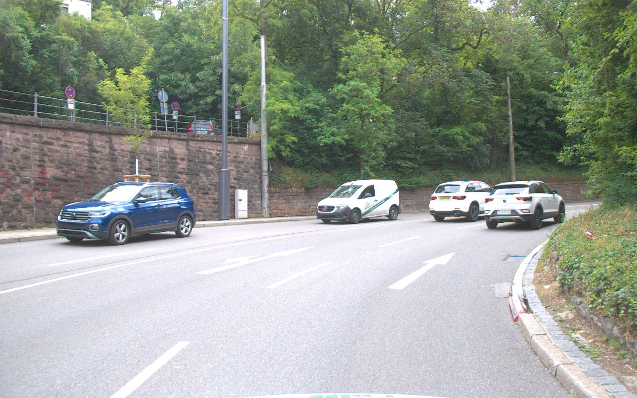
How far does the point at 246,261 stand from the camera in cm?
1123

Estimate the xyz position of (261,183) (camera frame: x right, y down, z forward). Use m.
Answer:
(-3.34, -0.61, 28.58)

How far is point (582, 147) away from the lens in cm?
1275

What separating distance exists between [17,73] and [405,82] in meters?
22.2

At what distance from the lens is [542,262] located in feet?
34.0

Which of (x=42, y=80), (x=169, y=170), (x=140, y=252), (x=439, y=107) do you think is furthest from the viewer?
(x=439, y=107)

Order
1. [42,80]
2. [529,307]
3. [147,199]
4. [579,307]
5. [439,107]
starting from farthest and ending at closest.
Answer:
[439,107] > [42,80] > [147,199] > [529,307] > [579,307]

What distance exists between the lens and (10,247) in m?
13.0

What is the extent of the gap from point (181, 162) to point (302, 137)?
941 centimetres

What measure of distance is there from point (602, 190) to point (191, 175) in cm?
1832

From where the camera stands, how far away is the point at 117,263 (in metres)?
10.7

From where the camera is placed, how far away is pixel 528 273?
955 centimetres

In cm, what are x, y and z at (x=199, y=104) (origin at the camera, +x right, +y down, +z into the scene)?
(-943, -660, 4081)

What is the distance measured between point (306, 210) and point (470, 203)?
36.6ft

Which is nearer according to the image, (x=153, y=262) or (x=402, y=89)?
(x=153, y=262)

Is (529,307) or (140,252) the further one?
(140,252)

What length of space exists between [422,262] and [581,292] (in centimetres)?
504

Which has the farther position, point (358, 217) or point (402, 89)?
point (402, 89)

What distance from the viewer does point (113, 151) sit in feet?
72.6

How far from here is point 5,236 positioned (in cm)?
1472

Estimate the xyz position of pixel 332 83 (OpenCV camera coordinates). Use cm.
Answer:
(58, -704, 3511)

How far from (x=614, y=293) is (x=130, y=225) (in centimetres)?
1187

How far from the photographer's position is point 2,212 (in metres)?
17.7
